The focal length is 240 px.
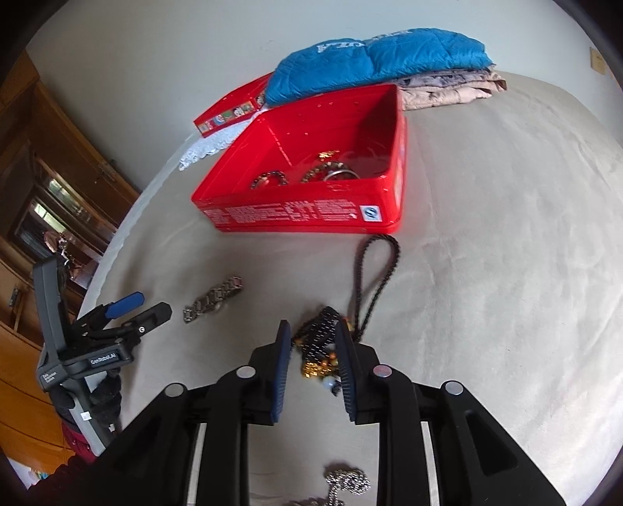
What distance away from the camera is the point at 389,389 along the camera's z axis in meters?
0.061

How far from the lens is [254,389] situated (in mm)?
71

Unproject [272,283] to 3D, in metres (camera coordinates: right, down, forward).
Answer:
(-0.039, 0.018, 0.238)

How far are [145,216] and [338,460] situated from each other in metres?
0.677

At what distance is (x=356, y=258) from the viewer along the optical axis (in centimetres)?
21.5

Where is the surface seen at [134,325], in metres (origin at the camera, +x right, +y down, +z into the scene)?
(-0.149, 0.051, 0.158)

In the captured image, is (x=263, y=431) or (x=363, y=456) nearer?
(x=363, y=456)

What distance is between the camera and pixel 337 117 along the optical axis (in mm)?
340

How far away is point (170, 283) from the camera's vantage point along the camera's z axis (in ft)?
1.022

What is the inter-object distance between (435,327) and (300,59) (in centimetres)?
56.7

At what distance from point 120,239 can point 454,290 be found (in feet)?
2.655

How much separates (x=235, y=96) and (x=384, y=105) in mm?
637

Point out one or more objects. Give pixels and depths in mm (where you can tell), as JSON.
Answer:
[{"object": "open red tin", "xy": [312, 187], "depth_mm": 192}, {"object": "black beaded necklace", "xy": [323, 335]}]

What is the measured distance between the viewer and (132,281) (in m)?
0.378

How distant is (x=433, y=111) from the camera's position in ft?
0.962

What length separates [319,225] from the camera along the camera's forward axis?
238 millimetres

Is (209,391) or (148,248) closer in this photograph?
(209,391)
